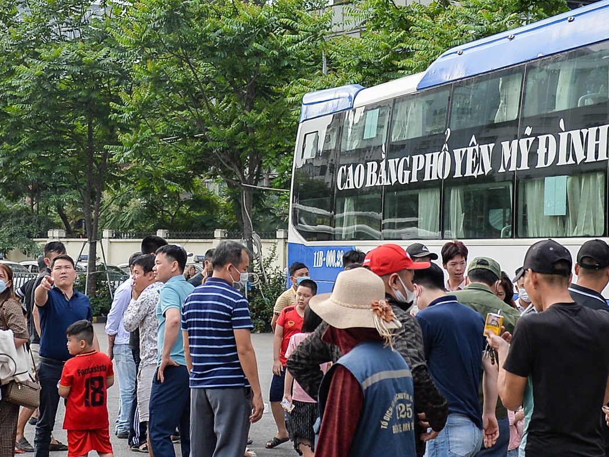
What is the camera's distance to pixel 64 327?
35.5 feet

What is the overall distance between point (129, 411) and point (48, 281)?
6.84ft

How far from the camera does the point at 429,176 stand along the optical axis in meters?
13.4

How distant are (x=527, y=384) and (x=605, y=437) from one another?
489mm

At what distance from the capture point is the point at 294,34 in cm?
3011

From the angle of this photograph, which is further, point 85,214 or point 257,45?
point 85,214

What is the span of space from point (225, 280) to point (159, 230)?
1463 inches

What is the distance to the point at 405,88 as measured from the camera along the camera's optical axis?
1459 centimetres

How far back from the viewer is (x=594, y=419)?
488cm

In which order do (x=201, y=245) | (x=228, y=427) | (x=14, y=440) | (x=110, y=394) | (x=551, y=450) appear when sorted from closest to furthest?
(x=551, y=450) → (x=228, y=427) → (x=14, y=440) → (x=110, y=394) → (x=201, y=245)

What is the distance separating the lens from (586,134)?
10.3 metres

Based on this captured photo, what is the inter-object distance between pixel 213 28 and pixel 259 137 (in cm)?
278

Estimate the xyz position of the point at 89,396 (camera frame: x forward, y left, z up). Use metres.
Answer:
(9.47, 1.57, -1.24)

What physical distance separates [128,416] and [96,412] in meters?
2.98

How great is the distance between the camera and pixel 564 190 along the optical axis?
10590 millimetres

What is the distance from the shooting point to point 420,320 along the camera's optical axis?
644 centimetres

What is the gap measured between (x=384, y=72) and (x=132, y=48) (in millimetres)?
7307

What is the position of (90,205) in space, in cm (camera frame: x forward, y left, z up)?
(3518, 578, 61)

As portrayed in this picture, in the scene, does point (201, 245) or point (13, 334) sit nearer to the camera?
point (13, 334)

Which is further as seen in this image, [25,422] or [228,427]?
[25,422]

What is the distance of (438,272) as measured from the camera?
6.62 metres

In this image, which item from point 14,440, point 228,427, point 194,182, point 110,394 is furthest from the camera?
point 194,182

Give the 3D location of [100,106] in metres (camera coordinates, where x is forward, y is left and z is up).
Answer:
(33.35, 5.24, 3.16)
